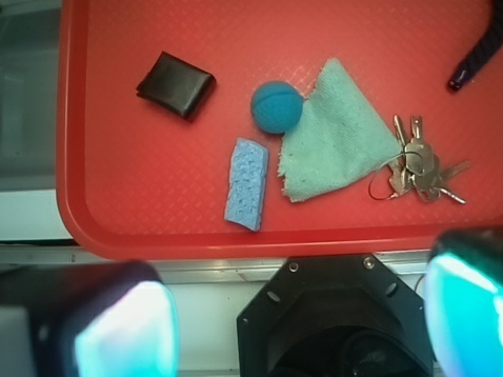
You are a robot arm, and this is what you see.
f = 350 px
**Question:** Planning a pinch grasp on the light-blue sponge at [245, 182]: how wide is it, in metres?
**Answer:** Maybe 0.027 m.

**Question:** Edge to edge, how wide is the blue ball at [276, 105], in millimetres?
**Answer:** Maybe 37 mm.

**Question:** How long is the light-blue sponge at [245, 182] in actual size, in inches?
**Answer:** Best guess, 2.6 in.

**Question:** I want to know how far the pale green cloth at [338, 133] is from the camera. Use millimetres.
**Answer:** Around 275 mm.

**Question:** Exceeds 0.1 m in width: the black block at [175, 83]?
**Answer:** No

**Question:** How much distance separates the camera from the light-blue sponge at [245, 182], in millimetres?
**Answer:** About 269 mm from the camera.

